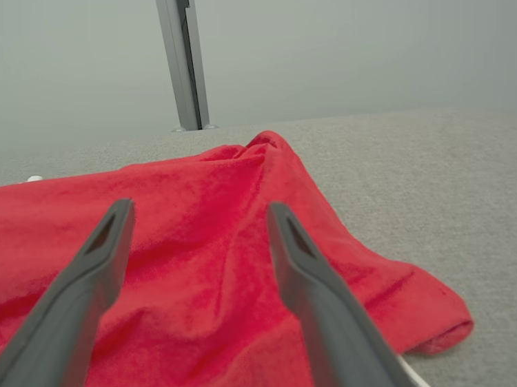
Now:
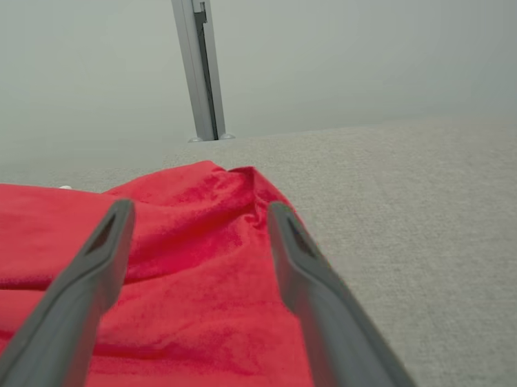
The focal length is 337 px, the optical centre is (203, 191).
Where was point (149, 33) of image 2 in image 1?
[129, 18]
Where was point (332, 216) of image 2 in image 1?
hidden
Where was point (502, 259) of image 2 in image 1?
[485, 254]
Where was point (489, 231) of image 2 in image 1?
[471, 224]
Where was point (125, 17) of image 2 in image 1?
[104, 1]
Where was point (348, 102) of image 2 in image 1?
[333, 92]
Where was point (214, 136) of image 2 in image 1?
[198, 126]
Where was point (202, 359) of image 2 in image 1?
[172, 363]
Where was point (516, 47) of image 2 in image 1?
[501, 37]
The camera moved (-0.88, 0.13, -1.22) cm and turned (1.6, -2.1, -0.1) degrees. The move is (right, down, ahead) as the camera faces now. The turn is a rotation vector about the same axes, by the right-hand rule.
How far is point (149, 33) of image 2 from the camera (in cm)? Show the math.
Same point in image 1: (129, 18)
Lens distortion: small
Without the rotation = (129, 18) rotated by (-1.6, 2.1, 0.1) degrees = (143, 31)
Shift in x = 143 - 149 = -6 px, too small to triangulate
Depth by eye ≈ 63.0 cm
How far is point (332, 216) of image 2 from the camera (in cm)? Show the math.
Same point in image 1: hidden, so can't triangulate
Depth by eye ≈ 26.1 cm
